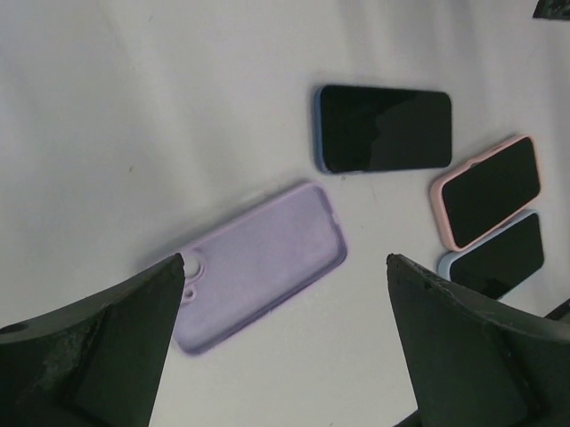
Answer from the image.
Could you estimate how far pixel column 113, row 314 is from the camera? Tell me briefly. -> The depth is 9.0 centimeters.
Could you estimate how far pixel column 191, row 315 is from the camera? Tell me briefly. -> The depth is 24.3 centimeters.
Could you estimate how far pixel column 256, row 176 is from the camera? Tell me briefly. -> The depth is 25.7 centimeters.
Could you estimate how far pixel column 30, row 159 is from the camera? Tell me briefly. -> The depth is 20.0 centimeters.
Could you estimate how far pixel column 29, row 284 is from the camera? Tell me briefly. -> The depth is 20.4 centimeters.
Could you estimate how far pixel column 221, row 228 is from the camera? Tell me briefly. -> The depth is 24.5 centimeters.
